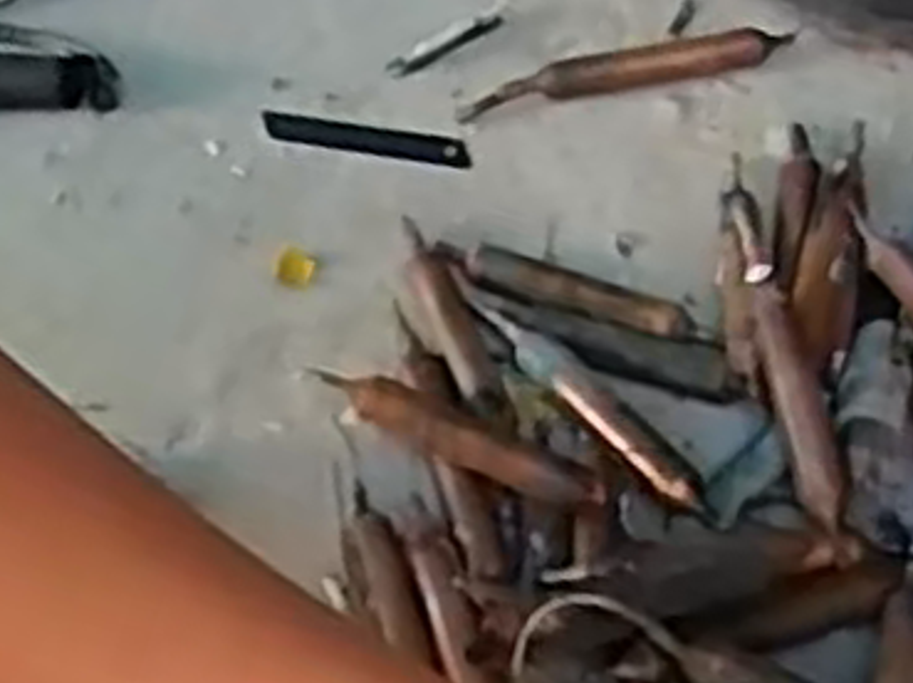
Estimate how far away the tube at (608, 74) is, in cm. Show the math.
Edges: (475, 100), (792, 42)
Real size ≈ 15.2 cm
Apparent size = √((792 − 475)² + (100 − 42)²) = 322 px
Focal length ≈ 1680 px
Distance = focal length × real size / apparent size = 1680 × 15.2 / 322 = 79.3 cm
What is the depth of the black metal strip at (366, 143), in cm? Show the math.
Edges: (262, 124), (471, 156)
Real size ≈ 9.8 cm
Apparent size = √((471 − 262)² + (156 − 124)²) = 211 px
Distance = focal length × real size / apparent size = 1680 × 9.8 / 211 = 78.0 cm
